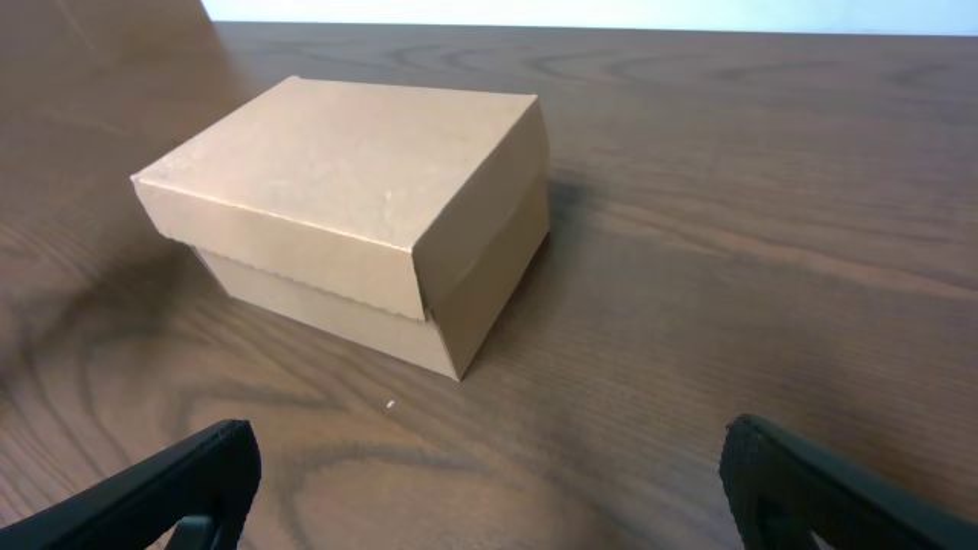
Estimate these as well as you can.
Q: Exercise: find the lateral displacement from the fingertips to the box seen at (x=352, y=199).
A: left: 0.062 m
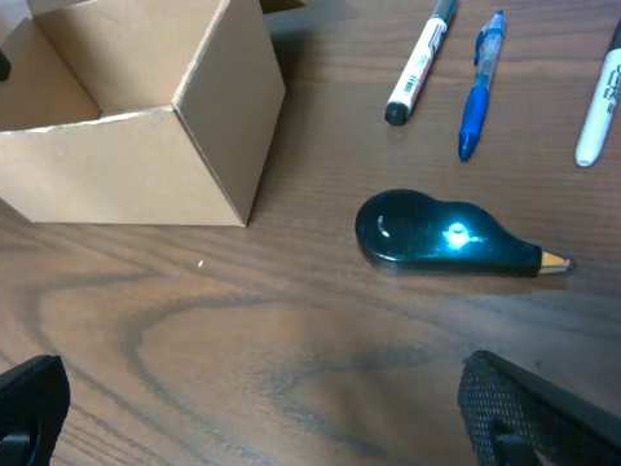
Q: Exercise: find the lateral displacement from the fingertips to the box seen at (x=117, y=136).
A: left: 0.075 m
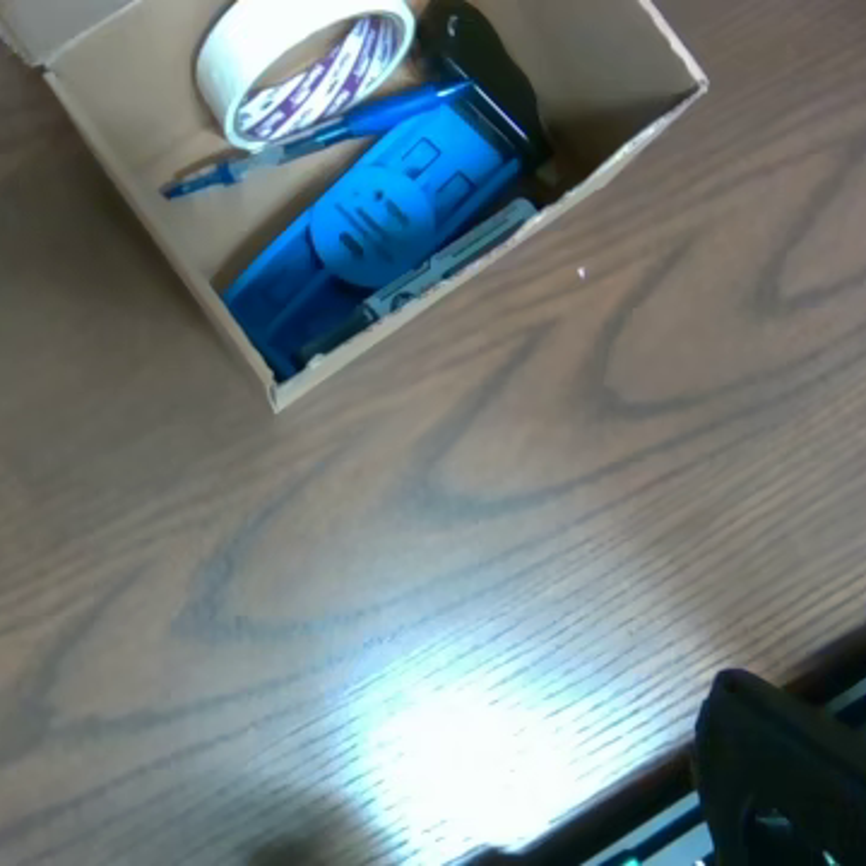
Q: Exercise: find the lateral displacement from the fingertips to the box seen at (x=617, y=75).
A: right: 0.112 m
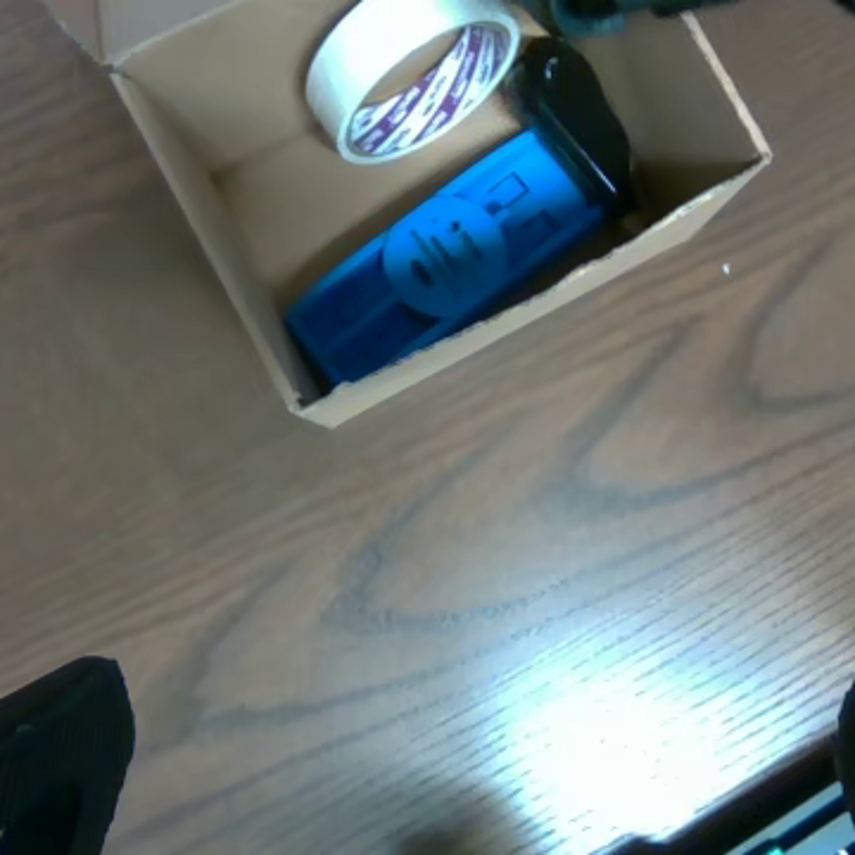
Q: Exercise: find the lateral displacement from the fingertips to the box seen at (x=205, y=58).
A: left: 0.101 m
